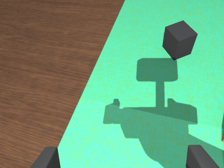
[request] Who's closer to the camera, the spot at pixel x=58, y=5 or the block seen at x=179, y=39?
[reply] The block seen at x=179, y=39.
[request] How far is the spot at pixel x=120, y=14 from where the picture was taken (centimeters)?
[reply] 52.2 centimeters.
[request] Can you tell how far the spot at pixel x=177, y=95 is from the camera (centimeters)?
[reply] 34.7 centimeters.
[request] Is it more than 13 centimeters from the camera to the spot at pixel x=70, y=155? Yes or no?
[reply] Yes.
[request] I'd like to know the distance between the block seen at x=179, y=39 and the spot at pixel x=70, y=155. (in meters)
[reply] 0.312 meters.
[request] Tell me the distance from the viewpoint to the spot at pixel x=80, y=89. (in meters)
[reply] 1.238 meters.
